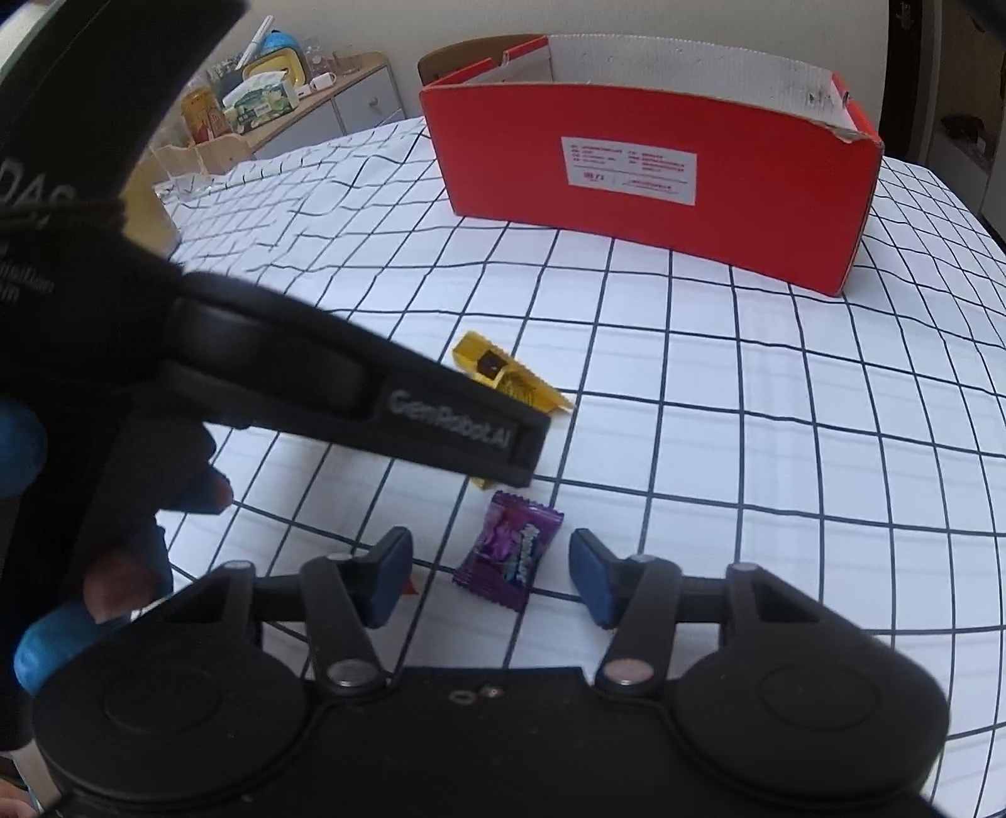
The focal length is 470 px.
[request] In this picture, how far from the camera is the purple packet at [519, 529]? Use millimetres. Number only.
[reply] 173
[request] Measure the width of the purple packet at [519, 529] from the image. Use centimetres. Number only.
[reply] 2.4
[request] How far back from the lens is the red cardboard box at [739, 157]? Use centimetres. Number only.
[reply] 18.7
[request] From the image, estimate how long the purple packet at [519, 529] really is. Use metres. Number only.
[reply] 0.042
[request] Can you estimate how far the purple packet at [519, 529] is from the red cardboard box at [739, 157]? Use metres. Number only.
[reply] 0.213
